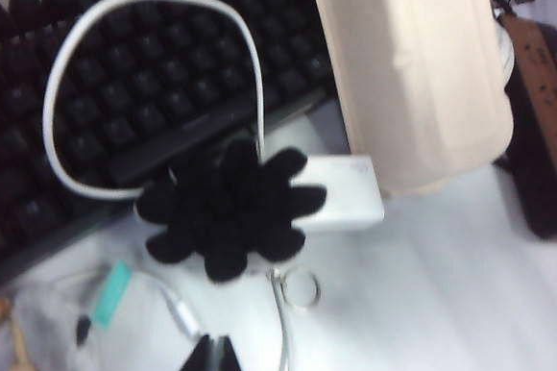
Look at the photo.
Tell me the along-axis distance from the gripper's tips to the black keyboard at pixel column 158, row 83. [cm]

17.8 cm

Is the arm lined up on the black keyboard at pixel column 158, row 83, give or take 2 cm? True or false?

false

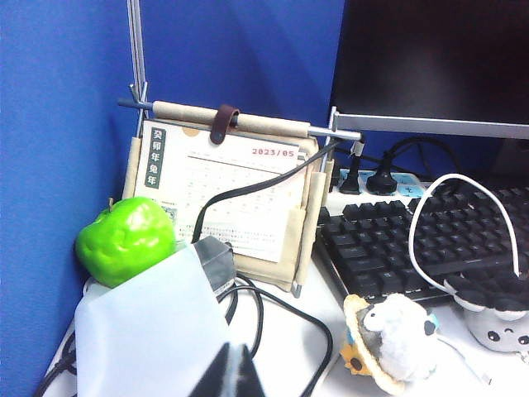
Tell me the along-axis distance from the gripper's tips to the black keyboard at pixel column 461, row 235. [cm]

27.9 cm

